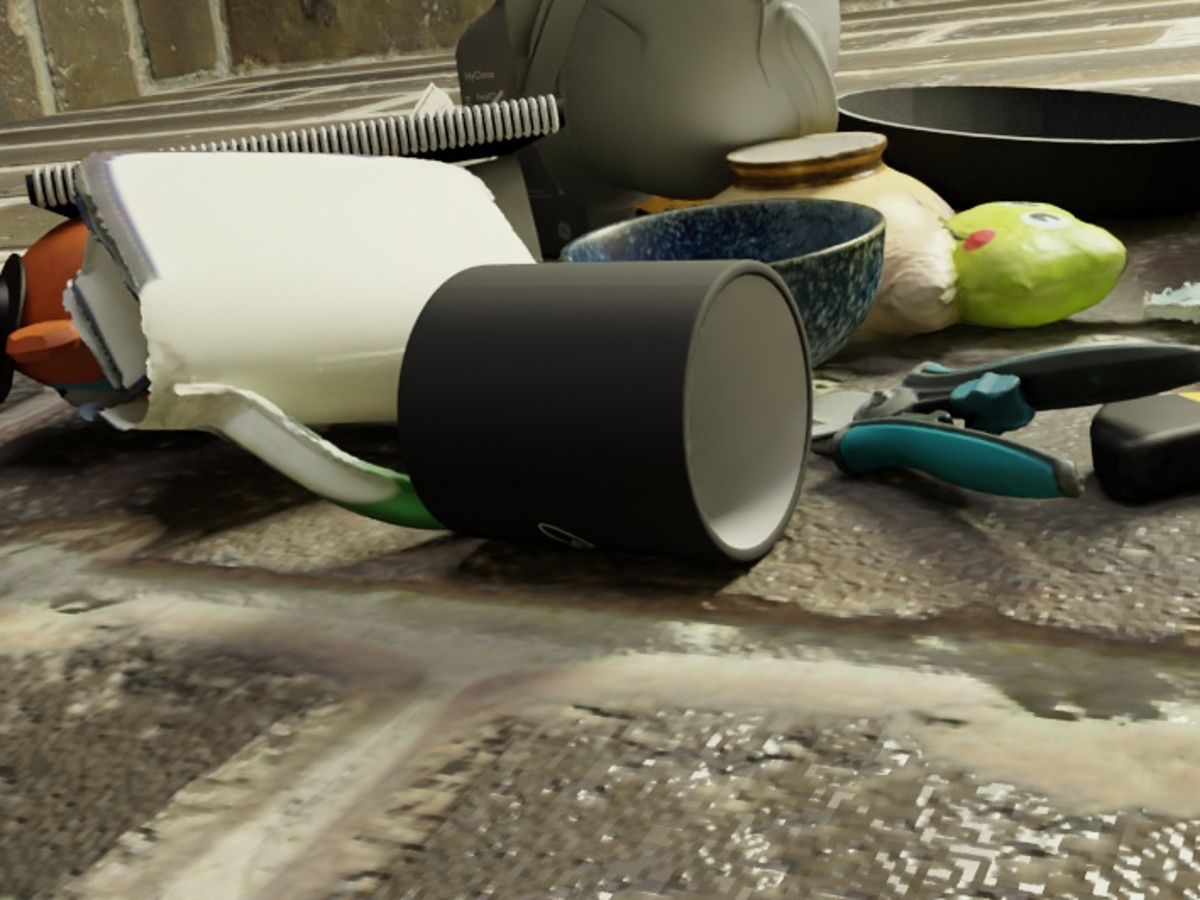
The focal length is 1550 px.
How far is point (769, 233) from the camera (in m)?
0.517
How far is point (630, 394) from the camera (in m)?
0.398
